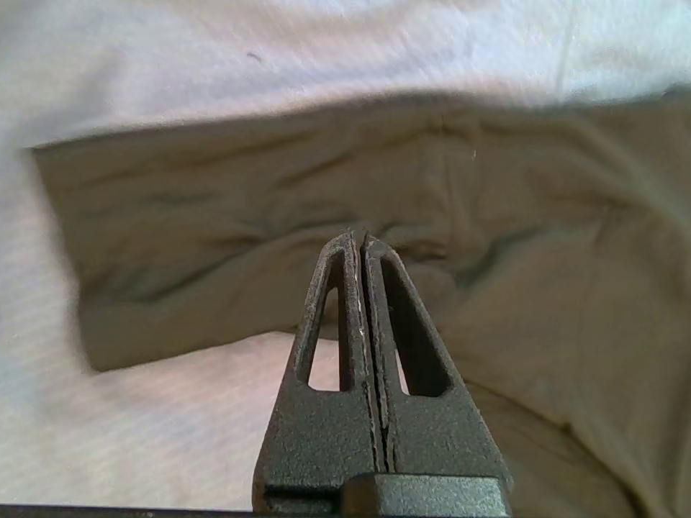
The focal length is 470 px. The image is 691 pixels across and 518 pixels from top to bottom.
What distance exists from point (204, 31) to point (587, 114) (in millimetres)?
280

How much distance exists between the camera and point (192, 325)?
247 mm

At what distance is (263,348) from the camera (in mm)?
270

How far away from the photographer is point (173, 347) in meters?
0.245

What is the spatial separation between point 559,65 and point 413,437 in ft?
1.152

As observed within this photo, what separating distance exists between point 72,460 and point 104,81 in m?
0.205

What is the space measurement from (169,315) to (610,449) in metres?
0.310

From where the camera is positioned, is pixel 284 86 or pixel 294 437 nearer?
pixel 294 437

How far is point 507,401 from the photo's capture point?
12.61 inches

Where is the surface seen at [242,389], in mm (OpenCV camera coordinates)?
(-60, 76, 266)

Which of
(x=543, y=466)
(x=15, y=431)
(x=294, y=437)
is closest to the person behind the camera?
(x=294, y=437)

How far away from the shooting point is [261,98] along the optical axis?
267mm

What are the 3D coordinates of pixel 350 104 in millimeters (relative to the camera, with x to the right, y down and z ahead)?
(2, -94, 287)

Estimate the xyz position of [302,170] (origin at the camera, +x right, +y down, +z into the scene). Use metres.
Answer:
(-0.026, -0.052, 0.273)

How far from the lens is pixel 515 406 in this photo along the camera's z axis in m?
0.320

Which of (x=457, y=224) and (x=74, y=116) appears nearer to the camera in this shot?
(x=74, y=116)

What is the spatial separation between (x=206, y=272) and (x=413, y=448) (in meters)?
0.194

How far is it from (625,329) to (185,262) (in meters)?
0.326

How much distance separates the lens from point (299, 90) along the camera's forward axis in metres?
0.275

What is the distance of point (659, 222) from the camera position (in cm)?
37.8

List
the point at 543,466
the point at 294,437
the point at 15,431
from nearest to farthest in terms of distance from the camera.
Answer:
1. the point at 294,437
2. the point at 15,431
3. the point at 543,466

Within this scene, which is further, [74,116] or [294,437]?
[74,116]

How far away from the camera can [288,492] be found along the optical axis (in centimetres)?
7.0
